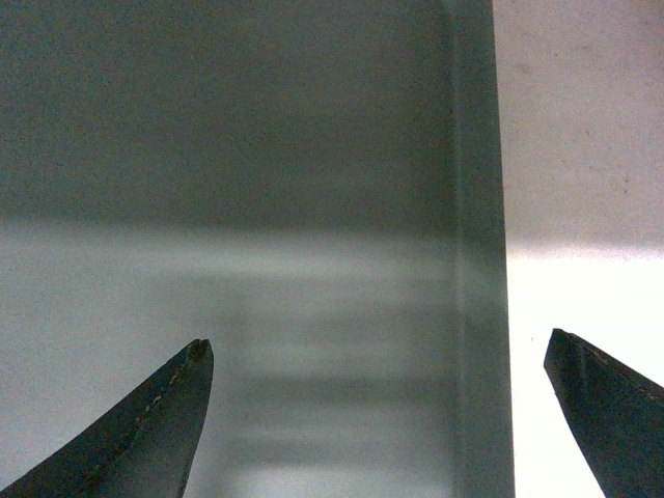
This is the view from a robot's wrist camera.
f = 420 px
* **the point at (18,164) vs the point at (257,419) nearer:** The point at (257,419).
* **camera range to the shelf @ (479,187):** 14 centimeters.
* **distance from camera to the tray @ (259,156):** 14 centimeters.
